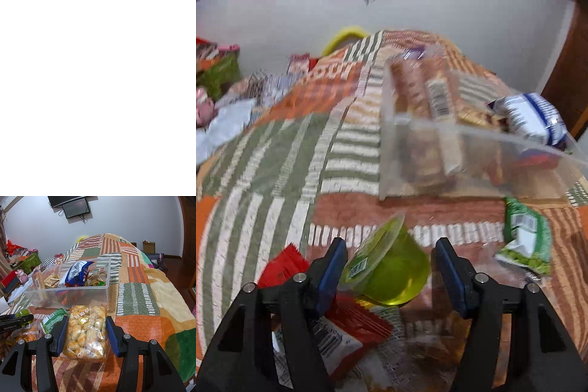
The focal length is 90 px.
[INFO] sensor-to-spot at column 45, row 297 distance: 22.1 cm
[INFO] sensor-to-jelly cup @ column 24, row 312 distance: 20.6 cm
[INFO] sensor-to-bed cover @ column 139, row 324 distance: 16.2 cm
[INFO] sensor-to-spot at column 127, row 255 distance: 44.9 cm
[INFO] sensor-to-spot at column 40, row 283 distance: 24.2 cm
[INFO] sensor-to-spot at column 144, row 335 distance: 14.4 cm
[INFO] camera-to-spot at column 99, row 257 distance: 45.5 cm
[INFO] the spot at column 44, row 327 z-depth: 17.9 cm
